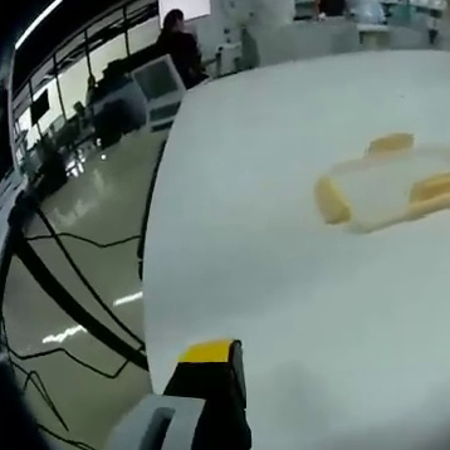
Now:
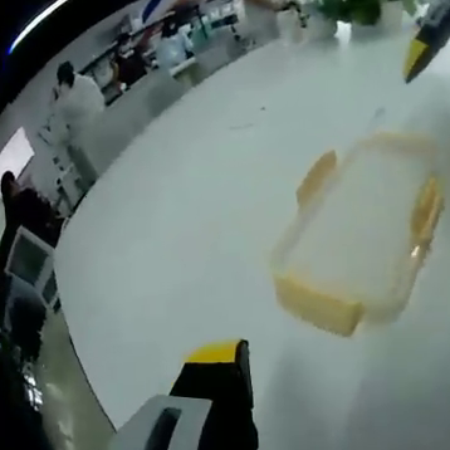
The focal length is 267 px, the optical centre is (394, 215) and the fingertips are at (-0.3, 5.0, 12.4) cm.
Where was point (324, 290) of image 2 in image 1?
[339, 193]
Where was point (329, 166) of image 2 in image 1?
[406, 144]
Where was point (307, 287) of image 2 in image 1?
[333, 189]
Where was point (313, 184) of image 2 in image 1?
[386, 146]
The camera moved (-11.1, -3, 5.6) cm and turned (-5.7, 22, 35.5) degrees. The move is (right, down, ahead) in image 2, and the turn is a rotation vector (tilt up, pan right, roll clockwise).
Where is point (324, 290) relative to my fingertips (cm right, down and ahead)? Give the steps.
Same point in image 1: (339, 193)
Lens distortion: small
Corrected for the turn = (339, 193) rotated by (5.7, -22, -35.5) degrees = (211, 239)
Disparity in x = 211 - 324 = -113 px
Pixels from centre = 211 - 394 = -183 px
Depth = (focal length × move right - pixels from centre × move ahead) / disparity = (267 × (-11.1) - (-183) × 5.6) / (-113) = (-2963.7 - (-1024.8)) / (-113) = -1938.9 / (-113) = 17.2 cm
Right of the camera ≈ -4.7 cm
Down from the camera ≈ 5.1 cm
Offset = (right, down, depth) - fingertips = (-4.7, 5.1, 17.2) - (-0.3, 5.0, 12.4) = (-4.4, 0.1, 4.8) cm
Between the fingers? no
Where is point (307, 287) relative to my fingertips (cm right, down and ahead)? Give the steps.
Same point in image 1: (333, 189)
Lens distortion: small
Corrected for the turn = (333, 189) rotated by (5.7, -22, -35.5) degrees = (200, 240)
Disparity in x = 200 - 307 = -107 px
Pixels from centre = 200 - 394 = -194 px
Depth = (focal length × move right - pixels from centre × move ahead) / disparity = (267 × (-11.1) - (-194) × 5.6) / (-107) = (-2963.7 - (-1086.4)) / (-107) = -1877.3 / (-107) = 17.5 cm
Right of the camera ≈ -6.1 cm
Down from the camera ≈ 5.0 cm
Offset = (right, down, depth) - fingertips = (-6.1, 5.0, 17.5) - (-0.3, 5.0, 12.4) = (-5.8, 0.0, 5.1) cm
Between the fingers? no
